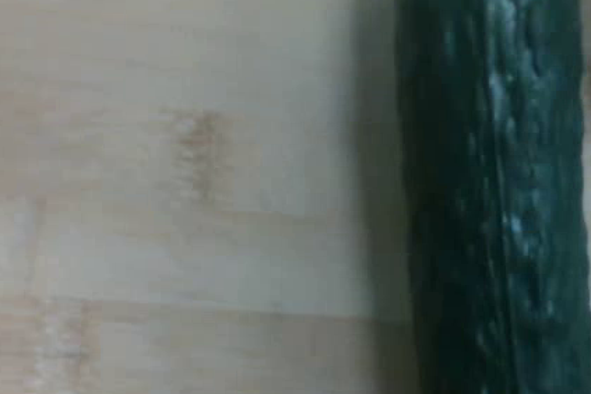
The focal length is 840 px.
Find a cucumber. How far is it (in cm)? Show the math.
Position in the image: (488, 34)
Opposite edges: (412, 290), (587, 282)
Size in the image = sqrt((587 - 412)**2 + (290 - 282)**2) = 175 px
Real size ~ 3.2 cm
Depth = focal length * real size / size in the image = 840 * 3.2 / 175 = 15.4 cm
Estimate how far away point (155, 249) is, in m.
0.199
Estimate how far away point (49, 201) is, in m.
0.197
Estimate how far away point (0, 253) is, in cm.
19.7
